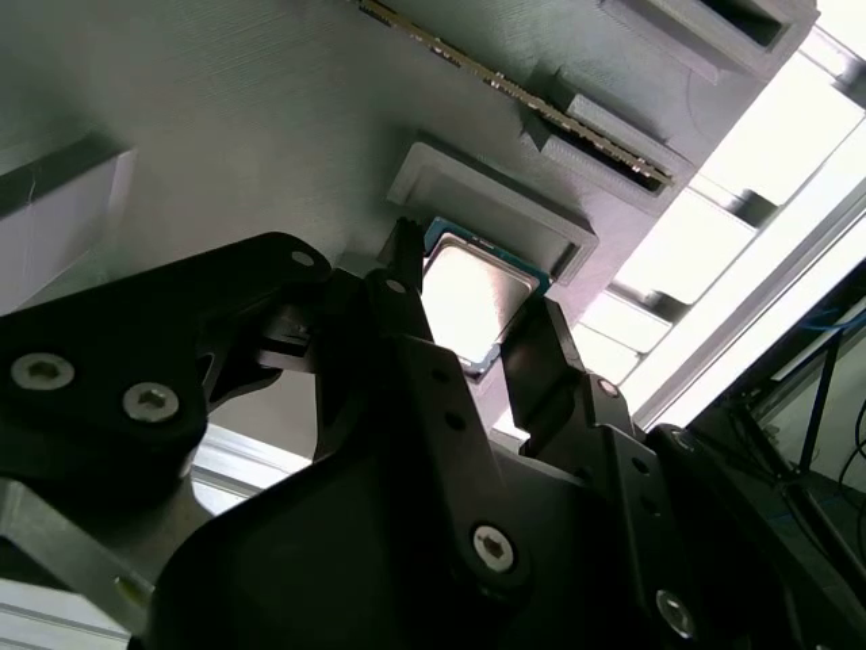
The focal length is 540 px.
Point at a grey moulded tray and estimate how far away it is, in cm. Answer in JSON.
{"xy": [440, 182], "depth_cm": 14.2}
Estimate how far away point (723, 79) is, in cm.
13.6
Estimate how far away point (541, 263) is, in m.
0.16
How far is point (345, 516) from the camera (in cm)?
6.9
